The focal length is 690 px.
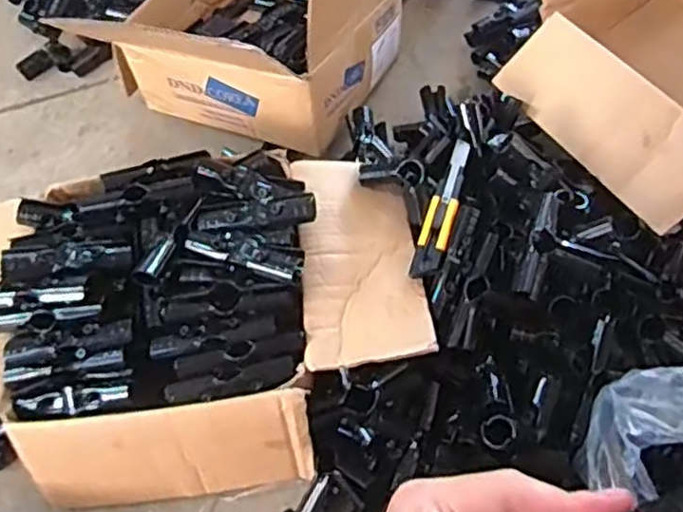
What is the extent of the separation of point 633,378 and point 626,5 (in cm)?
68.4

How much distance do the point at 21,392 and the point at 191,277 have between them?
0.203 m

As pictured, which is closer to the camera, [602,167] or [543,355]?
[543,355]

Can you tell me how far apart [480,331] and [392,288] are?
0.106 meters

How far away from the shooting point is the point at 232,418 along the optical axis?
2.413 ft

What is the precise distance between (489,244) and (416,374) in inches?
6.43

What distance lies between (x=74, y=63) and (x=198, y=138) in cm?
27.0

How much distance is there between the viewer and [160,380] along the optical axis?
2.410 feet

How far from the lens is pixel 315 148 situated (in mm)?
956

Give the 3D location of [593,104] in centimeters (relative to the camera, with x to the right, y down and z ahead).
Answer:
(32.9, -19.9, 87.8)

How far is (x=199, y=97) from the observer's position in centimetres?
97.1

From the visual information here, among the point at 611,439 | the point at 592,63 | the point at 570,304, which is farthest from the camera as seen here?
the point at 592,63

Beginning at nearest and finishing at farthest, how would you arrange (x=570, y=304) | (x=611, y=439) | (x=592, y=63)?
(x=611, y=439), (x=570, y=304), (x=592, y=63)

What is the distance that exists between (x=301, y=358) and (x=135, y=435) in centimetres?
18.7

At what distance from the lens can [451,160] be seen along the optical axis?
2.767 ft

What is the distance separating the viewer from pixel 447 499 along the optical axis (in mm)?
308

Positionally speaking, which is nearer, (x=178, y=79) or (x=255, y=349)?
(x=255, y=349)

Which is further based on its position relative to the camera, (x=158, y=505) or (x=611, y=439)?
(x=158, y=505)

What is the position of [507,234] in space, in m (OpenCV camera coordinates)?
(0.196, -0.028, 0.814)

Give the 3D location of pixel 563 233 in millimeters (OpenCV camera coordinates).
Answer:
(255, -29, 790)

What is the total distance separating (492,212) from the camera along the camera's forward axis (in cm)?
83.7

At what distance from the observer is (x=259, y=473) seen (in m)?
0.812

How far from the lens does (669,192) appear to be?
2.739ft
